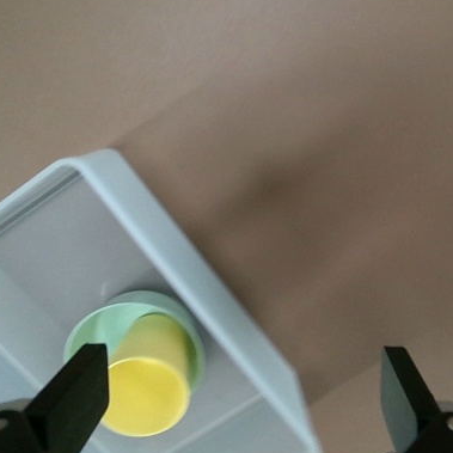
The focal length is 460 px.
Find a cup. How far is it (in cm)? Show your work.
Location: (147, 389)
Endpoints: (142, 435), (158, 314)
Span in pixels = √((158 - 142)² + (435 - 314)²) = 122 px
Physical span ≈ 9.5 cm
Distance = focal length · physical span / span in pixels = 460 · 9.5 / 122 = 35.8 cm
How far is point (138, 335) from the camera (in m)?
0.37
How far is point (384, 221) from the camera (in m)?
0.44
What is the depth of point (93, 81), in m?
0.39
